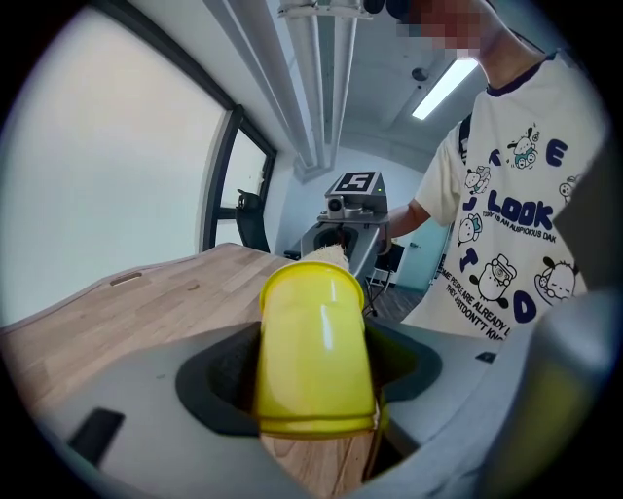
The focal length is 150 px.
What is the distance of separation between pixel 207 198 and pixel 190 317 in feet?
3.167

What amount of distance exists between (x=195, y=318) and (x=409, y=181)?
10.918 ft

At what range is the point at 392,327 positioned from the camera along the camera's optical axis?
7.7cm

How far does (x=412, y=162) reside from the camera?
7.514 feet

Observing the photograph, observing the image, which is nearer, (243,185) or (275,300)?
(275,300)

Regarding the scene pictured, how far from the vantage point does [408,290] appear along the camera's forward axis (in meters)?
2.809

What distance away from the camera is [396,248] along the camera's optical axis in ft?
7.777

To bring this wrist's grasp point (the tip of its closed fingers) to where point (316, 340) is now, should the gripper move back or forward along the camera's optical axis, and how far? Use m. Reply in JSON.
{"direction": "back", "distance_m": 0.039}

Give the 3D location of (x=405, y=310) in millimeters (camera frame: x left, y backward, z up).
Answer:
(-1564, -2005, -1081)

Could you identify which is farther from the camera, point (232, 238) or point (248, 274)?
point (232, 238)

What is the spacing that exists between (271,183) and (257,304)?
5.597ft

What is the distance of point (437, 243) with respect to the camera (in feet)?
8.411

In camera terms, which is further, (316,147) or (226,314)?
(316,147)

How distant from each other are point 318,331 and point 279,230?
1.890 metres

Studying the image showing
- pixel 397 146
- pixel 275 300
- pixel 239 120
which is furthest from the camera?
pixel 397 146

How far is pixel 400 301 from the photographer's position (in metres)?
2.270

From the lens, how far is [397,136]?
7.364 ft

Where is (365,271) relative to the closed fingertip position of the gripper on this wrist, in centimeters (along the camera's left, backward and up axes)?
(-4.7, -2.5, 2.7)

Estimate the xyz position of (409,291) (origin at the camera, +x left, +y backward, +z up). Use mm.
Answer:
(-2227, -2796, -1068)

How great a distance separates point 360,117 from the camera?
2288 millimetres

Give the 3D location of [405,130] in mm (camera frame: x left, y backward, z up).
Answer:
(-1922, -2162, 2272)

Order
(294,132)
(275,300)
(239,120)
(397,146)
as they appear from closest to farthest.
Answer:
(275,300), (239,120), (294,132), (397,146)

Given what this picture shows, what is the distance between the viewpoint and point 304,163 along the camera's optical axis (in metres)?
2.366

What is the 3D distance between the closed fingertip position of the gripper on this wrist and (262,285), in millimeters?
467

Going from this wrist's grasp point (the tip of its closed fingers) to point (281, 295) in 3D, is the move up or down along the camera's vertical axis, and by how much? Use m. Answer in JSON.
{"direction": "up", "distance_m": 0.018}

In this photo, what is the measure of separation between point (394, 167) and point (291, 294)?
3.179 m

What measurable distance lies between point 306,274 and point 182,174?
1.088 m
